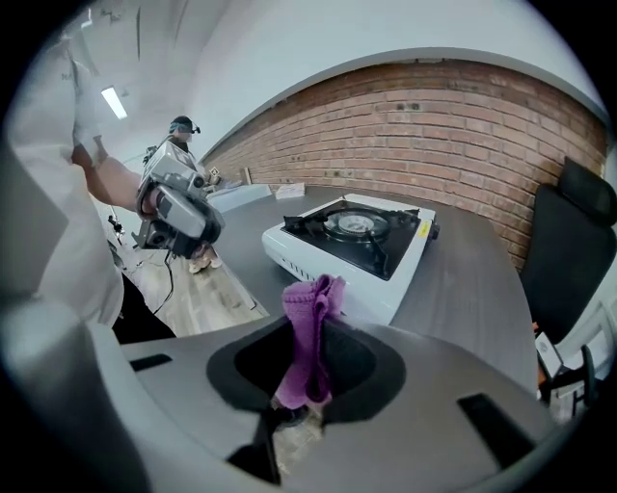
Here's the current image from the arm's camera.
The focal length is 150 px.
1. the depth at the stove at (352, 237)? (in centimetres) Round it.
23 centimetres.
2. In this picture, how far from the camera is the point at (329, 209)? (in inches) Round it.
14 inches.
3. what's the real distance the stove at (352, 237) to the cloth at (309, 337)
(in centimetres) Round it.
17 centimetres.
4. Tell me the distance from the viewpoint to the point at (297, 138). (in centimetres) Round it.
96 centimetres.
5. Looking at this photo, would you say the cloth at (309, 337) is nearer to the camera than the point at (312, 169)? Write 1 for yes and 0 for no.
1
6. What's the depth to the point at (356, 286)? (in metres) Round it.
0.16 metres.
